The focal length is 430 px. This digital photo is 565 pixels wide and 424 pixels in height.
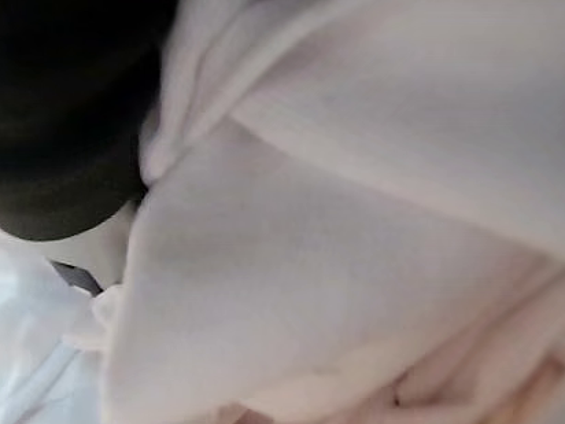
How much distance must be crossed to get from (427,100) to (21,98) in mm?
68

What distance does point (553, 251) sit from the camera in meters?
0.087

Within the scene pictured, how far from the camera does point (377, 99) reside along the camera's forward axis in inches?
3.08

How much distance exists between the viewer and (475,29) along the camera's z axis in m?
0.077

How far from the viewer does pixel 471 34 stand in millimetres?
78

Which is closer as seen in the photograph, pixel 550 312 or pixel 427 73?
pixel 427 73

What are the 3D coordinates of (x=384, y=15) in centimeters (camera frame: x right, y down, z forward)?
(1.7, -3.2, 7.5)

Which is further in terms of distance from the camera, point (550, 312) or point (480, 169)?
point (550, 312)

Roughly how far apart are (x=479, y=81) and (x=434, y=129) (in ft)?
0.038

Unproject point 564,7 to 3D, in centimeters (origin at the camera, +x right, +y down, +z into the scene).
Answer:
(4.4, -3.2, 7.5)

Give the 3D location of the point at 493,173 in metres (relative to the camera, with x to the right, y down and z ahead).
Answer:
(0.036, -0.007, 0.081)

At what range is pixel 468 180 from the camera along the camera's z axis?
0.081m

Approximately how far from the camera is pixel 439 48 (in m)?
0.078

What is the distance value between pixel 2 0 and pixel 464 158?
7.7 centimetres

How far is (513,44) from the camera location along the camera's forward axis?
79mm

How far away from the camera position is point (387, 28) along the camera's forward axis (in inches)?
3.00

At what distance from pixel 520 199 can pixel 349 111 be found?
1.35 inches

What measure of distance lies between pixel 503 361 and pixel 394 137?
0.241 ft

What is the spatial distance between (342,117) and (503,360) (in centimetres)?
8.1

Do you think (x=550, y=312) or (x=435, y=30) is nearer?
(x=435, y=30)

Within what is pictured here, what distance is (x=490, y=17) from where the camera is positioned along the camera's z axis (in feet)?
0.251
